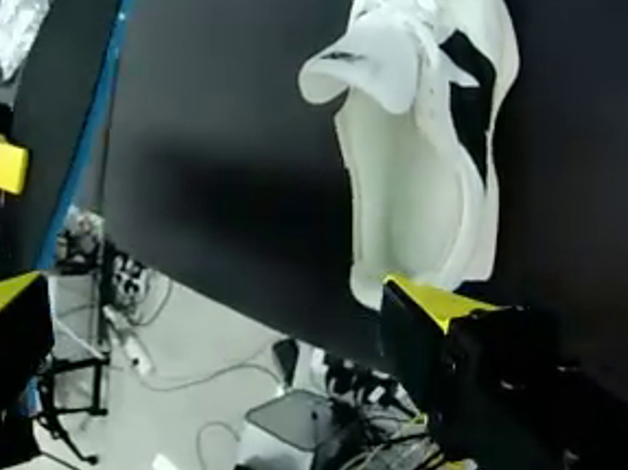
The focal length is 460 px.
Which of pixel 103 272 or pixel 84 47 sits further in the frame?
pixel 103 272

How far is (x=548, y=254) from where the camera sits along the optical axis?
0.316m

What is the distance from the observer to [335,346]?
42.8cm

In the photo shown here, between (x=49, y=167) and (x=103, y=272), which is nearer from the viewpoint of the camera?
(x=49, y=167)

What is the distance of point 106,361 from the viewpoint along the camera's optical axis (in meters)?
2.036

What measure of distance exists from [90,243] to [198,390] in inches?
31.96

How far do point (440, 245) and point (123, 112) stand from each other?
503 mm

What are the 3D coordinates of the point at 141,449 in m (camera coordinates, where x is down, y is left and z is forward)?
(1.083, 0.751, 1.972)

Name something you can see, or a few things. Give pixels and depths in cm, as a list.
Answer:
- insole (64,97): 16.7 cm
- shoe (423,132): 26.3 cm

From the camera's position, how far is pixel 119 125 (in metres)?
0.606

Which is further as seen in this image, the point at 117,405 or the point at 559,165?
the point at 117,405

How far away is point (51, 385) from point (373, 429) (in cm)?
196.7

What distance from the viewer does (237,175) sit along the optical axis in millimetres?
482

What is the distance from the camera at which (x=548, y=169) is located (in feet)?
1.016

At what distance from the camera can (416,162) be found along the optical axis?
11.43 inches

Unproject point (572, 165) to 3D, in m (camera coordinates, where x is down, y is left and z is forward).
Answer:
(-0.038, -0.190, 0.299)

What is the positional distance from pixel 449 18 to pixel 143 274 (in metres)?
1.731

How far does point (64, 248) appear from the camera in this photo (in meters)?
1.988
